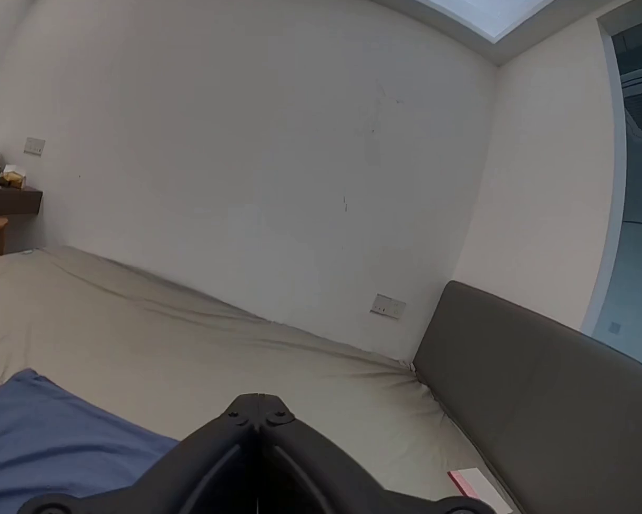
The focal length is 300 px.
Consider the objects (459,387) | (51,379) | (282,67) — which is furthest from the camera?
(282,67)

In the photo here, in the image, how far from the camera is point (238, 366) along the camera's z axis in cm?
87.9

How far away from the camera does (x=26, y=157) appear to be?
1085mm

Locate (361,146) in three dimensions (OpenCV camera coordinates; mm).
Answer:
(209, -527, 1383)

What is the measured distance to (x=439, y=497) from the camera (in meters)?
0.566

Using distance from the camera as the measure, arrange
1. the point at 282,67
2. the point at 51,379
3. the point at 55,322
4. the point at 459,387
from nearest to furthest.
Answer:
1. the point at 51,379
2. the point at 55,322
3. the point at 459,387
4. the point at 282,67

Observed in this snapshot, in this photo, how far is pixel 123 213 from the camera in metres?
1.245

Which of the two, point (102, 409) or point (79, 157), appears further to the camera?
point (79, 157)

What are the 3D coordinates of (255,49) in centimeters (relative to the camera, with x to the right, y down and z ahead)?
(-27.7, -105.0, 124.8)

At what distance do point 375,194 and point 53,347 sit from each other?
4.599ft

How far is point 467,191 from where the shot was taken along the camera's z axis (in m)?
1.491

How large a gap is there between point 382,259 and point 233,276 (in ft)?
2.382

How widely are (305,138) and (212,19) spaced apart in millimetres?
863

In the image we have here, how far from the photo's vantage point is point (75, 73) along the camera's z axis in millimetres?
1084

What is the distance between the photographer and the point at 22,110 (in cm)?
103.2

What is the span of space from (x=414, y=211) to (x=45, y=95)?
7.245 ft

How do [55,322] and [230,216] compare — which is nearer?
[55,322]

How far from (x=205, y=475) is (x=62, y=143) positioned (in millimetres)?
1870

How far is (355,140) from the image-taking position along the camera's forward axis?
1.375 metres

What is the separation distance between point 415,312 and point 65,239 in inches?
76.41

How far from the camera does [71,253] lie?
1115 mm

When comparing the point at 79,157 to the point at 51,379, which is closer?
the point at 51,379

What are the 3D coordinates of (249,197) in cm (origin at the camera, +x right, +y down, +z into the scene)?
(-32.6, -27.9, 133.4)
